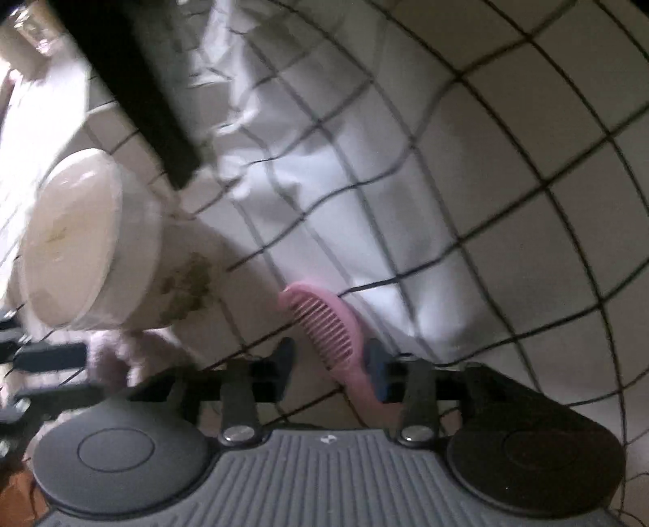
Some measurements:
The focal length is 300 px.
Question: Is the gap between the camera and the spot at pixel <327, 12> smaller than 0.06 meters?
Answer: No

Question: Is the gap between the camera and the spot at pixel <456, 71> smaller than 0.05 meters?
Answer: No

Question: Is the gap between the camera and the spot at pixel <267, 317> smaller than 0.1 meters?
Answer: No

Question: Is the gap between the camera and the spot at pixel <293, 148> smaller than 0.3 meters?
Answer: Yes

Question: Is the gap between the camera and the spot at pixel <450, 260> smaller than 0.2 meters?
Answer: Yes

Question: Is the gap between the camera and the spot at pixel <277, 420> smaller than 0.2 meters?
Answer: Yes

